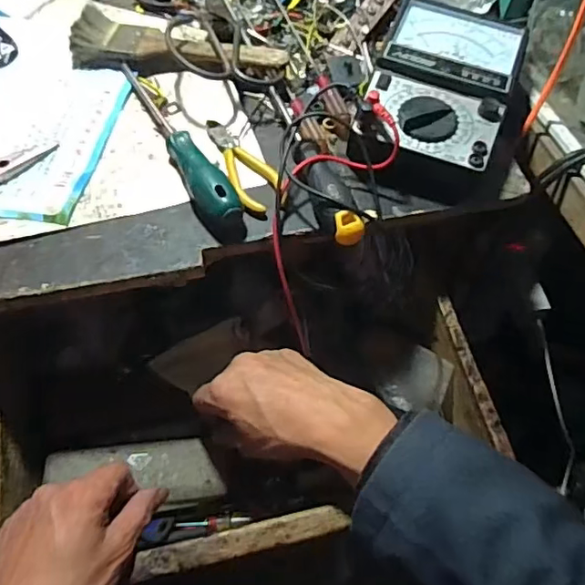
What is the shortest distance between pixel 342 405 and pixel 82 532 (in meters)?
0.19

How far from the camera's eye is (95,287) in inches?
15.72

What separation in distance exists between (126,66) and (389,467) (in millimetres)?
401

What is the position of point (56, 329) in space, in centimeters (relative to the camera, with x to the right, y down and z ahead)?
(-20.1, 3.1, 47.6)

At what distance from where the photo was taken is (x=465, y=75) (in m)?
0.45

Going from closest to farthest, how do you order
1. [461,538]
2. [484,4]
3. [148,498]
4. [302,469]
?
1. [461,538]
2. [148,498]
3. [302,469]
4. [484,4]

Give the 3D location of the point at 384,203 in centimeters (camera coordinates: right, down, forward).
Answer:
(7.2, -7.0, 43.8)

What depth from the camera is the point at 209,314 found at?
542mm

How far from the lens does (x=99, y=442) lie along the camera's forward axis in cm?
49.4

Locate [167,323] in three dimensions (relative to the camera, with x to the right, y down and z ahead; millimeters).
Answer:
(-118, 30, 527)

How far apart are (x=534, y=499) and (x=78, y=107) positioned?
0.46 metres

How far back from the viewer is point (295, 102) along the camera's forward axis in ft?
1.56

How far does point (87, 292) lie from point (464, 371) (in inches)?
11.96

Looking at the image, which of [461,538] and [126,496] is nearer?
[461,538]

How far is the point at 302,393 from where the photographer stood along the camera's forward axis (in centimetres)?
40.8

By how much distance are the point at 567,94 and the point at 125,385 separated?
471 millimetres

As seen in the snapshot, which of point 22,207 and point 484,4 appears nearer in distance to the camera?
point 22,207

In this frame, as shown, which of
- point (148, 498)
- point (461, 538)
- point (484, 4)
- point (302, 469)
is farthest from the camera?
point (484, 4)

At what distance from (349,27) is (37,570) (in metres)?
0.50

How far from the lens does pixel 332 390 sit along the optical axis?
41.0 centimetres

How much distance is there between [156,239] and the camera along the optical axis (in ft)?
1.36

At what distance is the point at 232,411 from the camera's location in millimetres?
417

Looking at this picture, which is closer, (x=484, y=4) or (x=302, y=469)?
(x=302, y=469)
